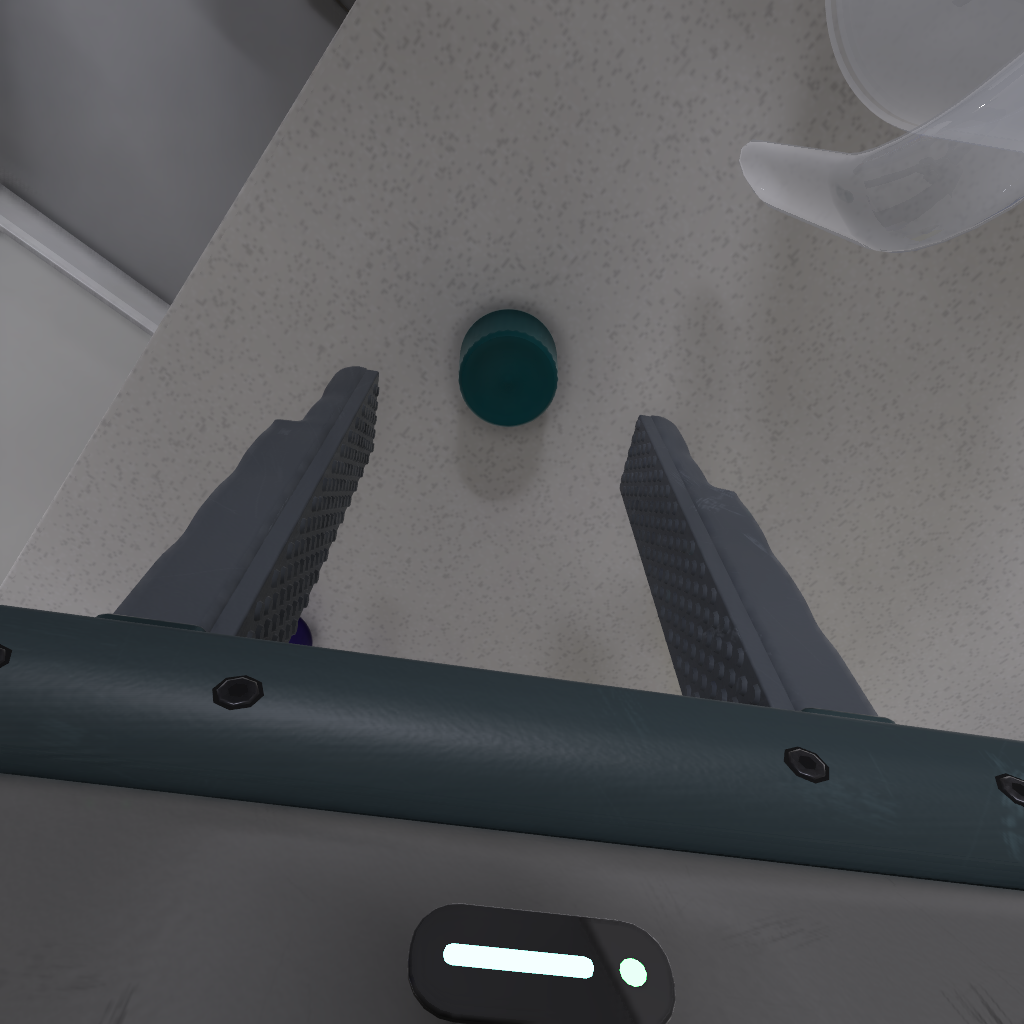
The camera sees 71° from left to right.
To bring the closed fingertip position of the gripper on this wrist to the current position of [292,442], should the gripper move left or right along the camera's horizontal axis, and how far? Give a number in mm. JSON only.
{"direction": "left", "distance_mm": 42}

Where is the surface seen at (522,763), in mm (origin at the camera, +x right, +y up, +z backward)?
(1, -24, -69)

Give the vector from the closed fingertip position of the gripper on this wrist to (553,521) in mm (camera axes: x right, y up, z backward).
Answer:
(21, -27, -113)

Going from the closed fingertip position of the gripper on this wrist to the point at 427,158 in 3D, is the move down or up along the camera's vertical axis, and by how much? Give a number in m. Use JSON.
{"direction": "up", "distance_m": 0.100}

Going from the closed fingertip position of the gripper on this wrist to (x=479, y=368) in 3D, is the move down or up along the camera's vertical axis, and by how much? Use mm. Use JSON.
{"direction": "up", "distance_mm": 28}

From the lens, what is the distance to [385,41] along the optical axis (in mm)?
236

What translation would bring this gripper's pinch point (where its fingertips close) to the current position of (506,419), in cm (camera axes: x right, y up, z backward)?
(0.0, 1.1, -5.6)

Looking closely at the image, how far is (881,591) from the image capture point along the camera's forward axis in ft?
1.11

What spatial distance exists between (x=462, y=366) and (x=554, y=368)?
1.28 inches

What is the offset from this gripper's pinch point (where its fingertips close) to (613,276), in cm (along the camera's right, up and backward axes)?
(4.0, 6.5, -6.4)

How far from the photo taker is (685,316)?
0.28 metres

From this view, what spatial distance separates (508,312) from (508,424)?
0.04 m

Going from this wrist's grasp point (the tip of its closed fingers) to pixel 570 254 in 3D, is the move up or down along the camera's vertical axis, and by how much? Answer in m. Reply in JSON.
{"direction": "up", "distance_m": 0.072}

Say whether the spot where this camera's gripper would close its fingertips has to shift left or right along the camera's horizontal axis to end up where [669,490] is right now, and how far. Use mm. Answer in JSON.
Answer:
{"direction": "right", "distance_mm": 38}

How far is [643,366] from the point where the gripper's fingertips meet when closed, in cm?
10.3

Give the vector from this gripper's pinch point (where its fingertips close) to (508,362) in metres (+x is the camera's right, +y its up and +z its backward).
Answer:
(0.001, 0.030, -0.047)

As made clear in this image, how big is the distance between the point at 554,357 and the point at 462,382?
34 millimetres

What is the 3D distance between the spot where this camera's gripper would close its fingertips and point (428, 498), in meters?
0.11

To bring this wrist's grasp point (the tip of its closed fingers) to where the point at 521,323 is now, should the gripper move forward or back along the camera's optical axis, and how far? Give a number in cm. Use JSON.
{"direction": "forward", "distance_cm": 5.4}

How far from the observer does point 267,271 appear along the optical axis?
0.885 feet
